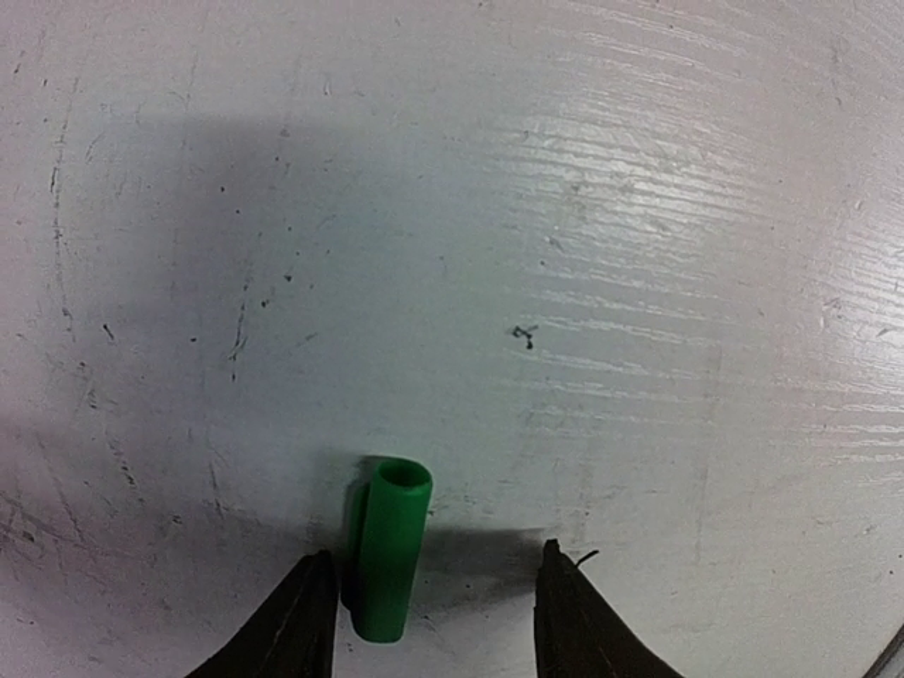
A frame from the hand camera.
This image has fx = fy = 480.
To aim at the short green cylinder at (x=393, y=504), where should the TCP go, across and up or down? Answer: left 0.009 m, then up 0.023 m
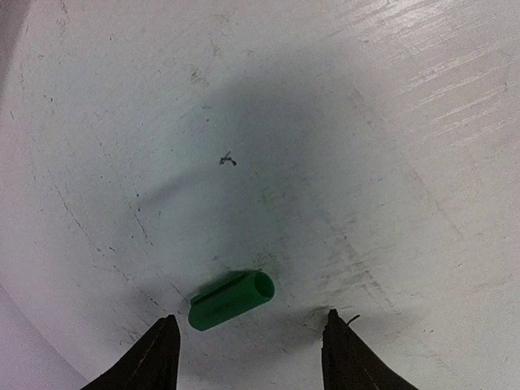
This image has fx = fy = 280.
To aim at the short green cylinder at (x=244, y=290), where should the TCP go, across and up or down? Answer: left 0.003 m, then up 0.017 m
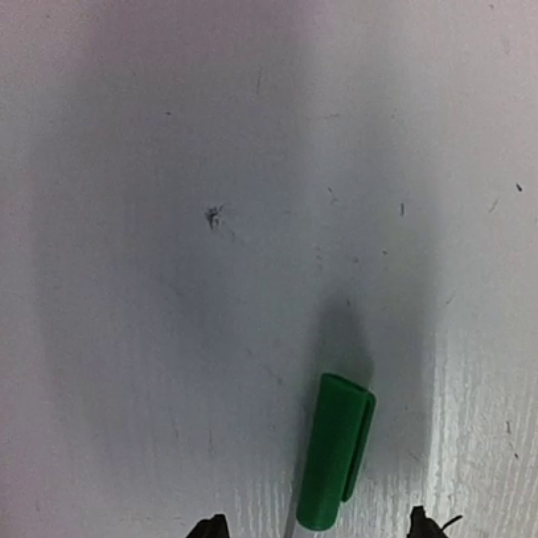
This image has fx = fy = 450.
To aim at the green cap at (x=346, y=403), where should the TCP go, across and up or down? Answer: right 0.006 m, then up 0.020 m
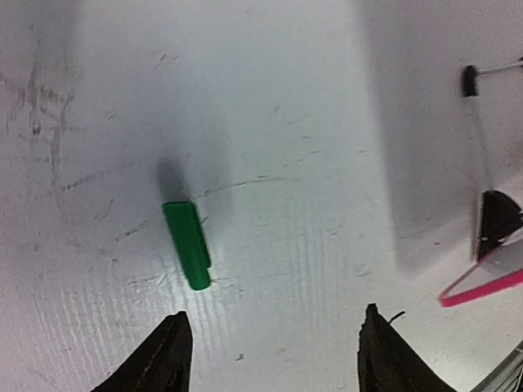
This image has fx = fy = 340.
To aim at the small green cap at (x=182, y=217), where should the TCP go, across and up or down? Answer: left 0.040 m, then up 0.005 m
